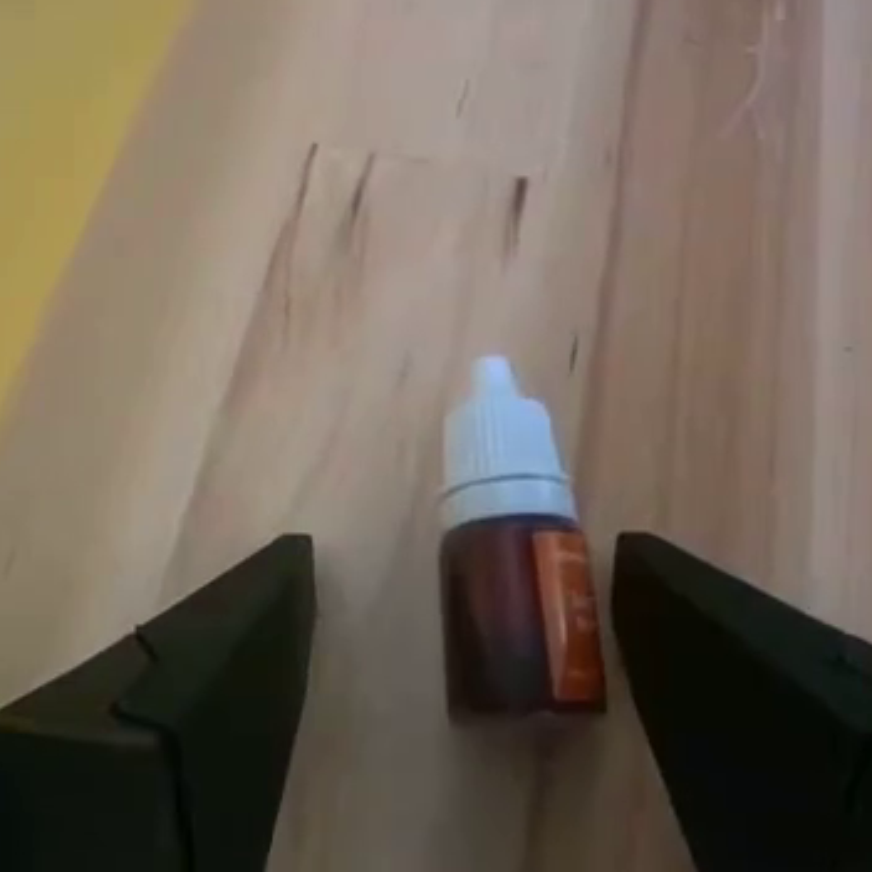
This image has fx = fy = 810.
Is the red bottle narrow enough for gripper fingers that max out at 40 mm? Yes or no?

yes

Which is it in the photo: is the red bottle up or down from the white cap at 504,464?

down

